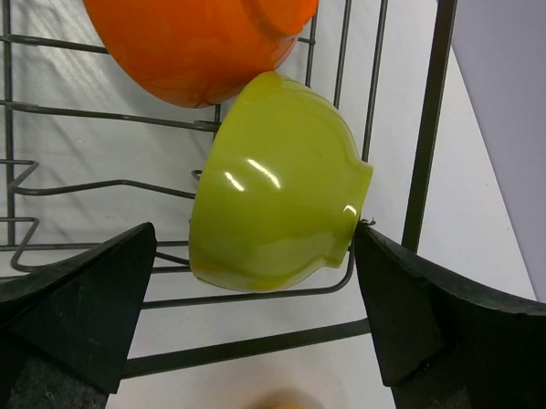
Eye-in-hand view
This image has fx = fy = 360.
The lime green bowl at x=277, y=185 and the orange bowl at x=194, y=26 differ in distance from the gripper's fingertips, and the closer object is the lime green bowl.
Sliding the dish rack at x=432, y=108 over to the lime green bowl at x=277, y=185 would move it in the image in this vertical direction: down.
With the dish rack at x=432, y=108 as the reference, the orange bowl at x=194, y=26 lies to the left in the picture.
